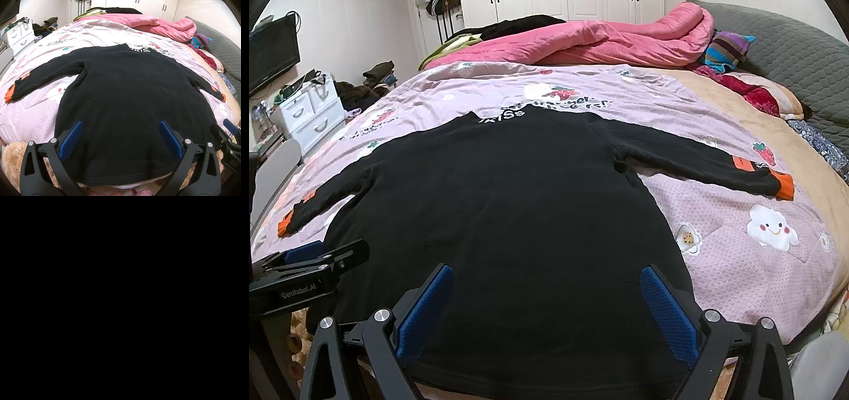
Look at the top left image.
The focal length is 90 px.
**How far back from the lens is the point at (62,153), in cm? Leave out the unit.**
5.7

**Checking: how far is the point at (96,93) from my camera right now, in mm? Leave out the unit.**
180

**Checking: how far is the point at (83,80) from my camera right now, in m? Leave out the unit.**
0.198

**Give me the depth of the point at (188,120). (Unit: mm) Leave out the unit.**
173

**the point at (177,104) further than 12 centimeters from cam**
yes

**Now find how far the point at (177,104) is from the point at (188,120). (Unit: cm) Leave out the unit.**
5.0

